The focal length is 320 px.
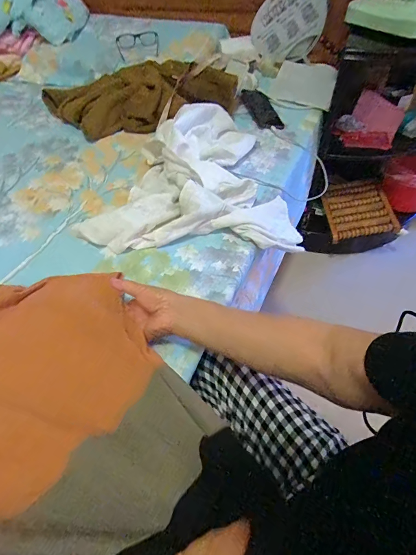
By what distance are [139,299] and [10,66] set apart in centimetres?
106.7

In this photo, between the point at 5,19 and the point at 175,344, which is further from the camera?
the point at 5,19

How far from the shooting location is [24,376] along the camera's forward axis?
435 mm

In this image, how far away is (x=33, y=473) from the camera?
0.35 metres

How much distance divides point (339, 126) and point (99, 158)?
72.2cm

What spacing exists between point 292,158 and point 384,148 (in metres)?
0.38

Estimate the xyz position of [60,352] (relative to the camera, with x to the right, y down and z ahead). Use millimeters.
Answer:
(-208, 105, 450)

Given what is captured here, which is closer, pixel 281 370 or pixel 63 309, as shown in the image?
pixel 281 370

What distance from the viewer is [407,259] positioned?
1337 millimetres

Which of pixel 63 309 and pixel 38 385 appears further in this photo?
pixel 63 309

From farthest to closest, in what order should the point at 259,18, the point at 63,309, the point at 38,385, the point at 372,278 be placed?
the point at 372,278
the point at 259,18
the point at 63,309
the point at 38,385

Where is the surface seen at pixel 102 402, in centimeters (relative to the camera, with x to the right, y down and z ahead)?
(-12.6, 14.9, 38.1)

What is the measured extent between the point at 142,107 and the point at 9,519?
2.688 feet

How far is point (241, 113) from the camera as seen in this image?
2.856 feet

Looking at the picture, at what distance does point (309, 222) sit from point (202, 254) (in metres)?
0.71

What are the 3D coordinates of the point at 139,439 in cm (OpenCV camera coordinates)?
(-7.1, 16.8, 33.1)

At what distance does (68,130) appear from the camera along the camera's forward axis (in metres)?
0.87

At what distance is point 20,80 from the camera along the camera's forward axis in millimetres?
1032

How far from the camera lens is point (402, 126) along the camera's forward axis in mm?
1027

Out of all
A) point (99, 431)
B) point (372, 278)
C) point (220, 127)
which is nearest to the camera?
point (99, 431)

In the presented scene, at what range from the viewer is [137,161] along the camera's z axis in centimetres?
76.9

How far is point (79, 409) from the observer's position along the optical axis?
0.39 m

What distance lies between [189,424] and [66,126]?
0.88m
